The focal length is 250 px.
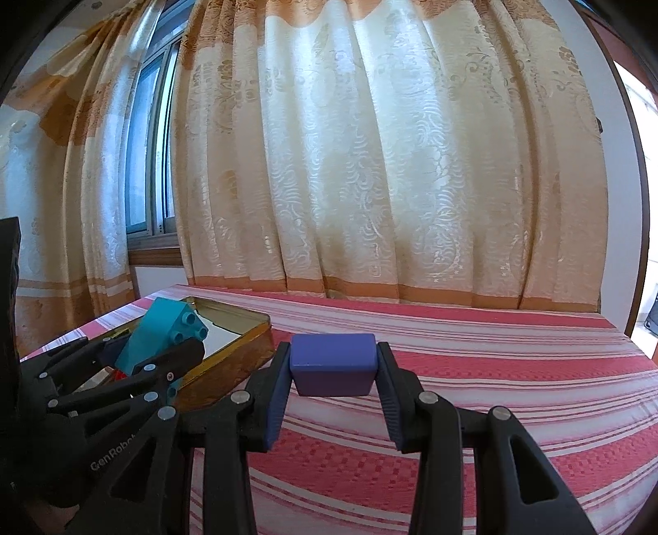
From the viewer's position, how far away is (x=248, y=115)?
0.445m

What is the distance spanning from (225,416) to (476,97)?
0.565m

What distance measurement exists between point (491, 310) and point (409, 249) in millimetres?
210

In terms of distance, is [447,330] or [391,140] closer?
[447,330]

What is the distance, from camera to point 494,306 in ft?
1.437

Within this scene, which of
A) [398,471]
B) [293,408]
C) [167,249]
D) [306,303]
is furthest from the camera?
[167,249]

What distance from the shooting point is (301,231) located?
0.502 meters

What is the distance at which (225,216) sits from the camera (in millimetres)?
551

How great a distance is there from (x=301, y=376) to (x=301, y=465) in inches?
4.66

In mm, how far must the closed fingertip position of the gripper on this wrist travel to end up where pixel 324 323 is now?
295

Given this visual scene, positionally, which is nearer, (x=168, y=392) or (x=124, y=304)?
(x=168, y=392)

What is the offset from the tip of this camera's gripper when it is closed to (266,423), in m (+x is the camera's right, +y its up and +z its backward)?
(-0.021, -0.007, 0.062)

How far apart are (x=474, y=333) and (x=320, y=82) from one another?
1.907ft

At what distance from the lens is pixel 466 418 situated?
6.7cm

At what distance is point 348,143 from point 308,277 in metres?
0.285

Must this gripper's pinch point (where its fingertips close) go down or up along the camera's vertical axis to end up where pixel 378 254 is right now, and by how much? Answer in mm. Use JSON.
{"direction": "up", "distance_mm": 92}

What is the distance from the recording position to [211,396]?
0.732 ft

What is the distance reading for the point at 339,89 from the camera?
38.7 centimetres

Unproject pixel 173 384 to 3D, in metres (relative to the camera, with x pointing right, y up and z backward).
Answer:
(-0.097, -0.062, -0.123)

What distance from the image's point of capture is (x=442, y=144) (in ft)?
1.198

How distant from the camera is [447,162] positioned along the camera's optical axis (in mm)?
377

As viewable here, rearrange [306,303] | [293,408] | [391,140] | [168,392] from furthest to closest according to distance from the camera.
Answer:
[306,303]
[391,140]
[293,408]
[168,392]

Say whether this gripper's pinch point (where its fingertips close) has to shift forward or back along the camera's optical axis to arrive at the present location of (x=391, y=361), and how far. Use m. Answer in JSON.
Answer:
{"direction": "back", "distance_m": 0.031}

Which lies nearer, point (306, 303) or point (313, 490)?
point (313, 490)

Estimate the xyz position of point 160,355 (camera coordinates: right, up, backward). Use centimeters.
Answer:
(-9.5, -4.0, -11.3)

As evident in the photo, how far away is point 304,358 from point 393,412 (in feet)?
0.151

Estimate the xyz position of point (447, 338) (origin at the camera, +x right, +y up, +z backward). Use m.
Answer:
(0.175, -0.083, -0.349)
